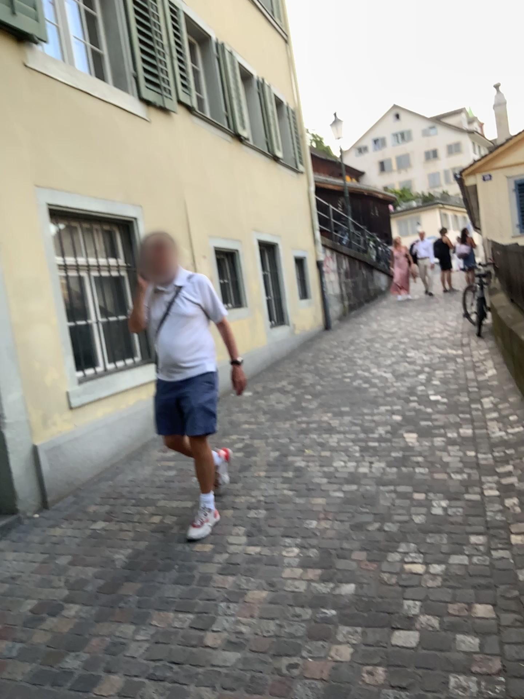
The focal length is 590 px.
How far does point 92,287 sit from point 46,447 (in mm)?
1500

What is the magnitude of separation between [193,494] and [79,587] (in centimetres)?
110

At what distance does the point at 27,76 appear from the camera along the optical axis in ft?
13.9

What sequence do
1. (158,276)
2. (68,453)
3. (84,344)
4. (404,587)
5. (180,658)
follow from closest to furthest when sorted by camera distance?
(180,658) → (404,587) → (158,276) → (68,453) → (84,344)

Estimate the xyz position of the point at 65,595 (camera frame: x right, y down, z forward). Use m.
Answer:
(-0.96, 1.21, 2.87)

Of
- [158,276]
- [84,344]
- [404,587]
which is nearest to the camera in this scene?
[404,587]

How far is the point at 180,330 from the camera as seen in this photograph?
11.1 feet

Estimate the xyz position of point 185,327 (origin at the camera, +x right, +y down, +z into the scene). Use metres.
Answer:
(-0.45, -0.11, 3.39)

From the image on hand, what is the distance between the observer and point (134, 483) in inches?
165

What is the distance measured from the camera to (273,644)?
2.30m

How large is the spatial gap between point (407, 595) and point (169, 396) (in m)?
1.66

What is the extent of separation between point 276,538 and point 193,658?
0.96m

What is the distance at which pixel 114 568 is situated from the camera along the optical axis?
3.06m

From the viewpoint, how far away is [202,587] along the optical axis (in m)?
2.78

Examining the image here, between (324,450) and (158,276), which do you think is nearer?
(158,276)

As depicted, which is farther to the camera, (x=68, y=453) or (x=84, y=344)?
(x=84, y=344)

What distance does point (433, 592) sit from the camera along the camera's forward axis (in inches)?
98.3

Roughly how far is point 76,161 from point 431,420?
11.8ft

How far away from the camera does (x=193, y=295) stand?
3346mm

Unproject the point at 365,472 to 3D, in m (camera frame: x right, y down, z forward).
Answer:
(0.68, 0.83, 3.91)

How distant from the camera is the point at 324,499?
357 centimetres

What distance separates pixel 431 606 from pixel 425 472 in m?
1.42

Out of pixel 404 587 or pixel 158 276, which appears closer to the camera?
pixel 404 587
